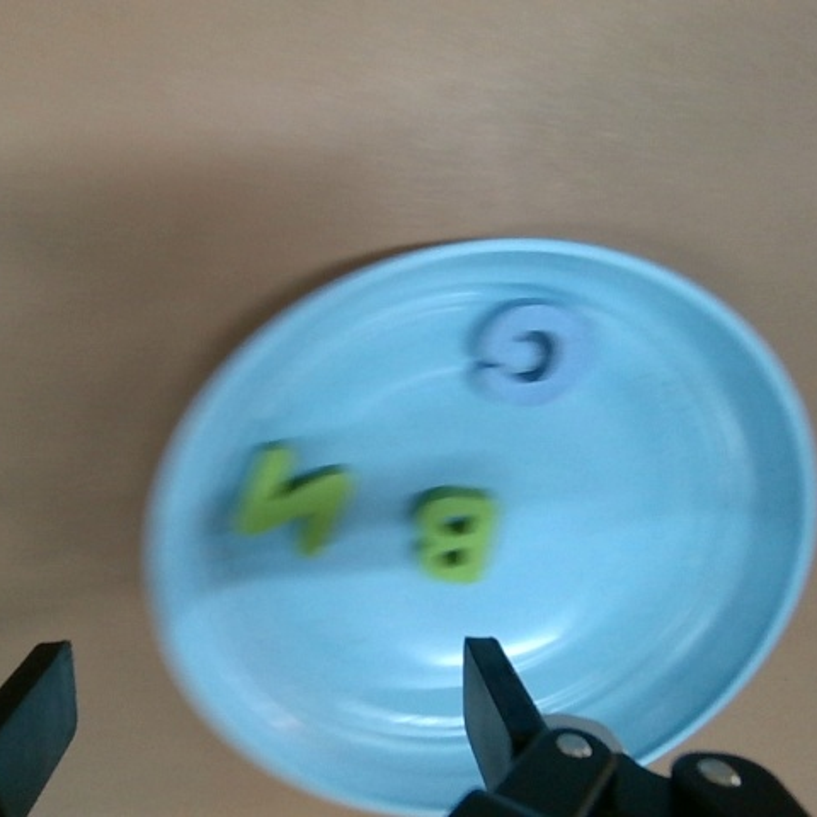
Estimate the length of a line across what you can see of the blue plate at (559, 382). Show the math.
Actual size ≈ 19.5 cm
Edge pixels: (152, 602), (808, 436)
Size in the image = √((808 - 152)² + (602 - 436)²) = 677 px
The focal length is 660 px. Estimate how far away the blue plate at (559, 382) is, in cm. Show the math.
Distance = focal length · actual size / size in the image = 660 · 19.5 / 677 = 19.0 cm
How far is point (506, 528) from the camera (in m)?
0.21
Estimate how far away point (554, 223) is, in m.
0.19
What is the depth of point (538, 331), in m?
0.19
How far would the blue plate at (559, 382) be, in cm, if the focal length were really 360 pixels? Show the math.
Distance = focal length · actual size / size in the image = 360 · 19.5 / 677 = 10.4 cm
